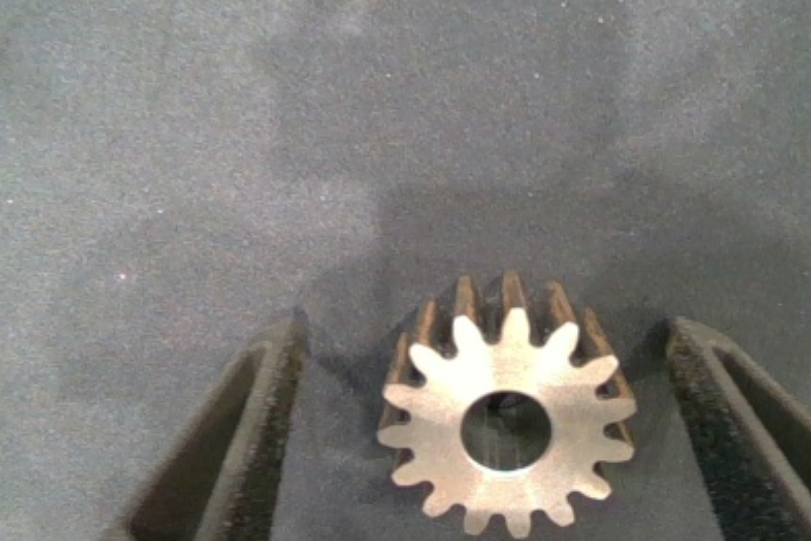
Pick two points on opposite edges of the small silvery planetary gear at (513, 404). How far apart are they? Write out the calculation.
Physical size ≈ 3.9 cm
Edge pixels: (384, 392), (630, 415)
Size in the image = √((630 − 384)² + (415 − 392)²) = 247 px
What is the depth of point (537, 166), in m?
0.117
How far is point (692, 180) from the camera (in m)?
0.116
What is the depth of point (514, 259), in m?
0.123
